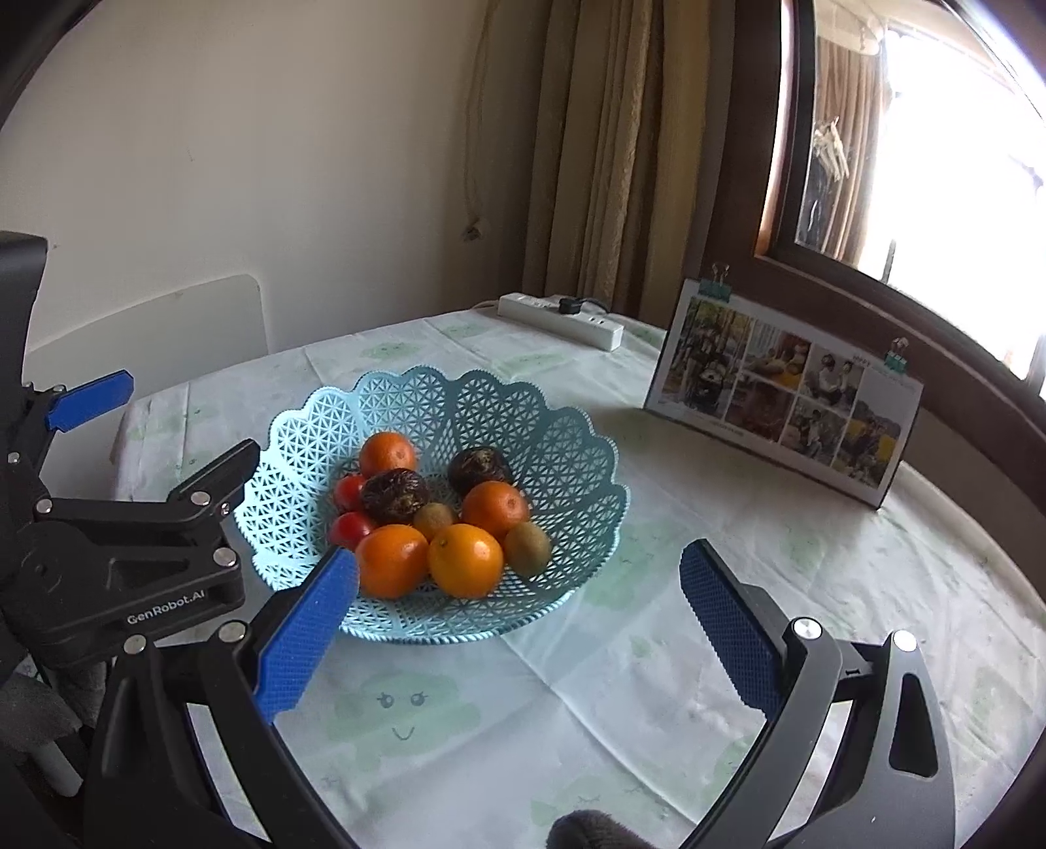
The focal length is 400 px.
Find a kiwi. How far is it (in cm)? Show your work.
Location: (528, 546)
Endpoints: (509, 531), (546, 568)
Size in the image = √((546 − 509)² + (568 − 531)²) = 52 px
Physical size ≈ 2.7 cm
Distance = focal length × physical size / size in the image = 400 × 2.7 / 52 = 20.8 cm
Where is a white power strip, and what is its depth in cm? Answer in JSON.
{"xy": [597, 331], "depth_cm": 51.7}
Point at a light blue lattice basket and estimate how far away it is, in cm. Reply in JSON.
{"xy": [564, 467], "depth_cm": 25.9}
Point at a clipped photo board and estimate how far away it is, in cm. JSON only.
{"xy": [742, 373], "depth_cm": 34.4}
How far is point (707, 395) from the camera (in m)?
0.365
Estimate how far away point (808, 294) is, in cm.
59.3
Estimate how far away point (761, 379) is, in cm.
33.7
